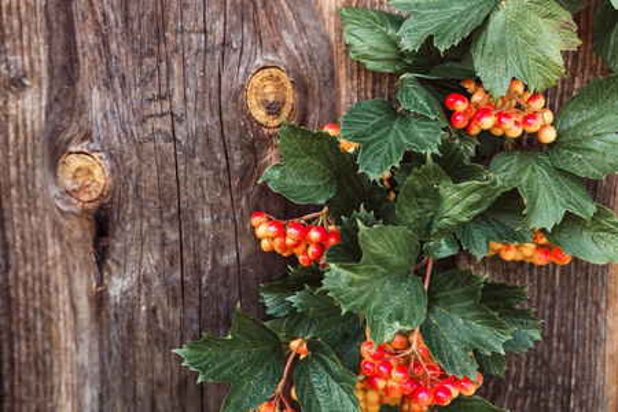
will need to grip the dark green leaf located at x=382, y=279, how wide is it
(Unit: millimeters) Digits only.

64

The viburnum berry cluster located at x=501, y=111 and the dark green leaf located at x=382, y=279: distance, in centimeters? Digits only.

12.8

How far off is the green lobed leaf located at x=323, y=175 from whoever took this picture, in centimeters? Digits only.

45.3

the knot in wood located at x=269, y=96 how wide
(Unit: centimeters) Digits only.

2.9

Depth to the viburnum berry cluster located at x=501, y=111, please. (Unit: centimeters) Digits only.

45.0

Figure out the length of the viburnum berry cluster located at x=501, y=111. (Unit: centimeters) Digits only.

6.5

